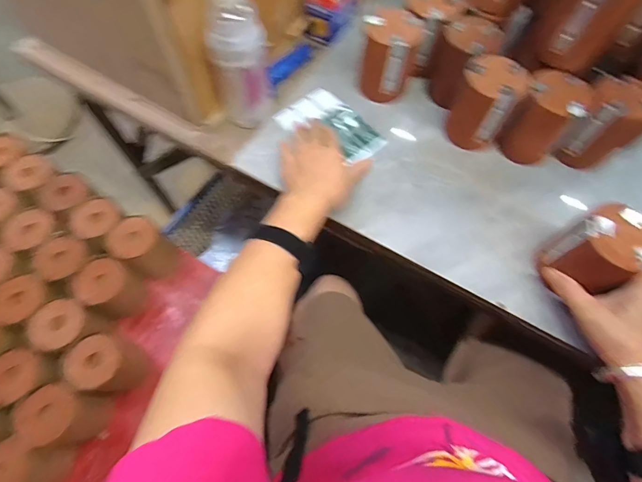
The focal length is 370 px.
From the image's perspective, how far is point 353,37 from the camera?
23.84 inches

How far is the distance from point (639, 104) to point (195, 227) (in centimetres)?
98.9

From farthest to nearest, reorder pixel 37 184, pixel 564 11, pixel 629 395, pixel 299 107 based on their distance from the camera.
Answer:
pixel 37 184
pixel 299 107
pixel 564 11
pixel 629 395

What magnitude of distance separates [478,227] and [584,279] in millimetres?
132

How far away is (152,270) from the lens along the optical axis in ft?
2.282

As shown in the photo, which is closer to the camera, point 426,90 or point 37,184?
point 426,90

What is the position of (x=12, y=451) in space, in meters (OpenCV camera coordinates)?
(-0.418, 0.285, 0.501)

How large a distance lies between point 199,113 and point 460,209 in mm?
398

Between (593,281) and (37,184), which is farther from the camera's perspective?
(37,184)

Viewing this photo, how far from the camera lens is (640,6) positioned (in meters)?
0.431

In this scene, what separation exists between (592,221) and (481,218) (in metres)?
0.130

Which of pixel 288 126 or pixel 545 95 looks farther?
pixel 288 126

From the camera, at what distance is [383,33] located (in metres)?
0.495

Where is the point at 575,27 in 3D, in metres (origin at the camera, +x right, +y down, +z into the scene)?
(0.303, -0.254, 0.431)

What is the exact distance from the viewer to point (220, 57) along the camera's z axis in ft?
1.496

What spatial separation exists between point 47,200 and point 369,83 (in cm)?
60.3

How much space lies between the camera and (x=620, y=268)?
14.23 inches

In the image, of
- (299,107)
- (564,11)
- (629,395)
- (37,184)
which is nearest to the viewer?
(629,395)

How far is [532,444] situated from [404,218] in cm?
32.6

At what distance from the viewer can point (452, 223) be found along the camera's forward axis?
0.486 meters

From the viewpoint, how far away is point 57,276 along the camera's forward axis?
0.620 m

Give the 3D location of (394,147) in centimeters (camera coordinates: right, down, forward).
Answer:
(10.8, -13.8, 54.0)

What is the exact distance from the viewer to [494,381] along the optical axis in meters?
0.494
